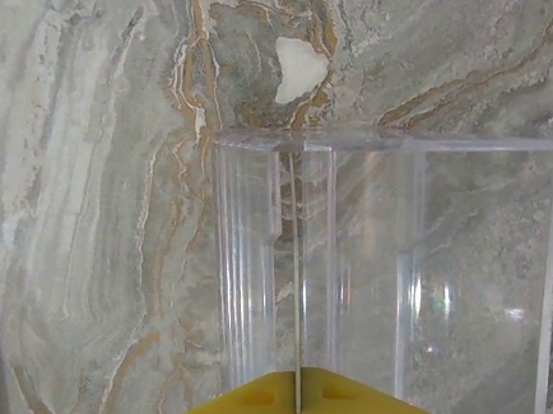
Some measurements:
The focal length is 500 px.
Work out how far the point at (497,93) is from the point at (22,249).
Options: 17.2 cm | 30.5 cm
17.2 cm
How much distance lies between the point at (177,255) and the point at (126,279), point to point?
2.0 cm.
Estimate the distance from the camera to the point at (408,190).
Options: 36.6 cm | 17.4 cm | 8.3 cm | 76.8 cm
17.4 cm
